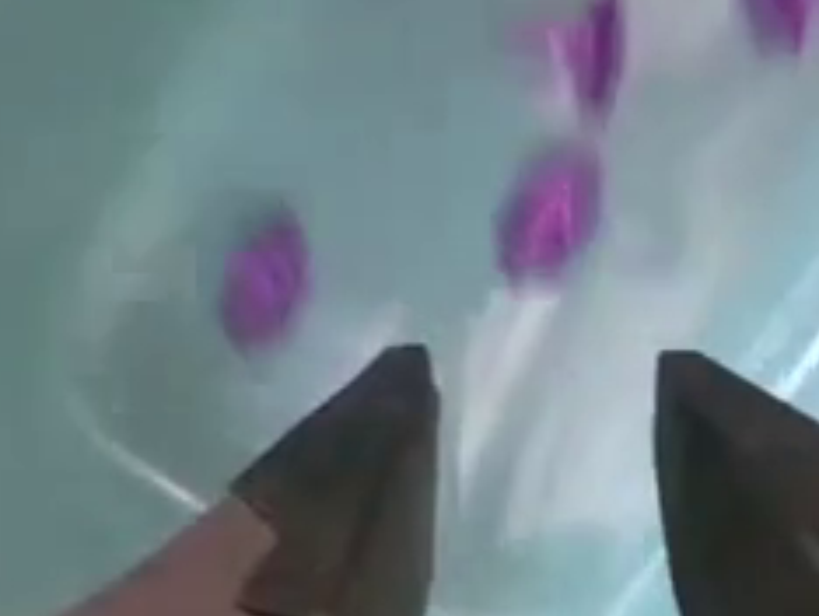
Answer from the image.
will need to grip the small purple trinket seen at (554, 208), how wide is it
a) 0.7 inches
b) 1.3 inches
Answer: a) 0.7 inches
